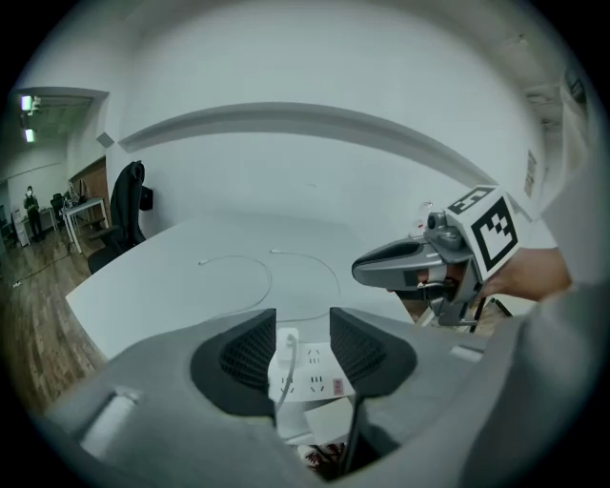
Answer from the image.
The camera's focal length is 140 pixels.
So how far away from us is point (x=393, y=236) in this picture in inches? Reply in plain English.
Depth: 43.2 inches.

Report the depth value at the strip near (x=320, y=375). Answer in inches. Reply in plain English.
Roughly 7.3 inches.

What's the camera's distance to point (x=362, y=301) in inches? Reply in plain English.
14.7 inches.

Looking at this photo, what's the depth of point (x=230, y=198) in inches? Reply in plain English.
42.4 inches or so.

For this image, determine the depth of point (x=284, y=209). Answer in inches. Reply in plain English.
I'd say 42.4 inches.

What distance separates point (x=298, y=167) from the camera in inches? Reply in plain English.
Looks like 37.5 inches.

